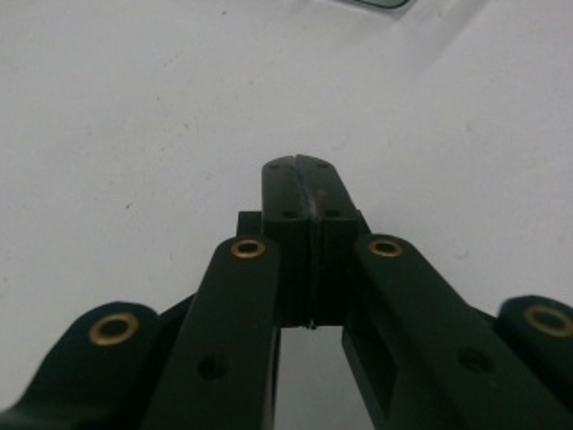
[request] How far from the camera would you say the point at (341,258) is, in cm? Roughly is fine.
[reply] Maybe 8cm.
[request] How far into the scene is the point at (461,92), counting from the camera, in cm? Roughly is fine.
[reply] It's roughly 14cm from the lens.
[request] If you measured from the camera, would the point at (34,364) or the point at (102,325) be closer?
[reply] the point at (102,325)
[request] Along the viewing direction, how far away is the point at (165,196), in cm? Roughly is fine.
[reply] Its depth is about 14cm.
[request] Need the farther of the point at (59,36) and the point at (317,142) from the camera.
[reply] The point at (59,36) sits farther back.
